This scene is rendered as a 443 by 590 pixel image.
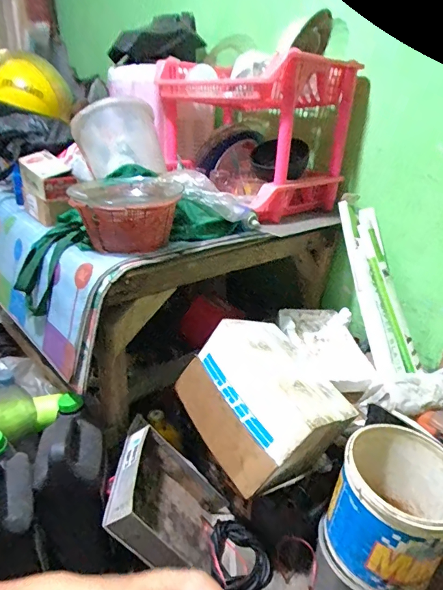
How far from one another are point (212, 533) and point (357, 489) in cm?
40.0

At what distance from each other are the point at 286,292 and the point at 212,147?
0.447 m

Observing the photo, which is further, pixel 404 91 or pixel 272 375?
pixel 404 91

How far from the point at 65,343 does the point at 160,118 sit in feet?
2.227

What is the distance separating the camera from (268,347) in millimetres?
769

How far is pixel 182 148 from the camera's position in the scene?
1.159m

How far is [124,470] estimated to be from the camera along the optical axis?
2.302ft

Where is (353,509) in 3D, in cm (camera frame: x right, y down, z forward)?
(20.2, 33.0, 59.8)

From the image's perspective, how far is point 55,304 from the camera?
29.75 inches

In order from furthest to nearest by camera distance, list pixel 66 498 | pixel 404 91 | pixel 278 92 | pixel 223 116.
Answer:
pixel 223 116 > pixel 404 91 > pixel 278 92 > pixel 66 498

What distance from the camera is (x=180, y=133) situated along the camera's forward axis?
3.687 feet

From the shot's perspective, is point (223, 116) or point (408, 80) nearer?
point (408, 80)

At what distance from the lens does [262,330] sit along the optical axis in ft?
2.669

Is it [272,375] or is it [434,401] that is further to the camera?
[434,401]

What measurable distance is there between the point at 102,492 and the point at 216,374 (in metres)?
0.286

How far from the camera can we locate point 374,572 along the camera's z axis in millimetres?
588

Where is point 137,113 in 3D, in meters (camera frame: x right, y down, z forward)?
(-0.198, -0.430, 0.918)

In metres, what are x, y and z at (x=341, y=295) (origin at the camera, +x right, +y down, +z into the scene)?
(0.365, 0.001, 1.183)

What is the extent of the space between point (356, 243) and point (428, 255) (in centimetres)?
17.1

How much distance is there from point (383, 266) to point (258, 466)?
0.586m

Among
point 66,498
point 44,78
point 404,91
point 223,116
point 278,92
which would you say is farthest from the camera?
point 223,116

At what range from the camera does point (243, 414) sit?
70.0 cm

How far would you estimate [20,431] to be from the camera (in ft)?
2.598
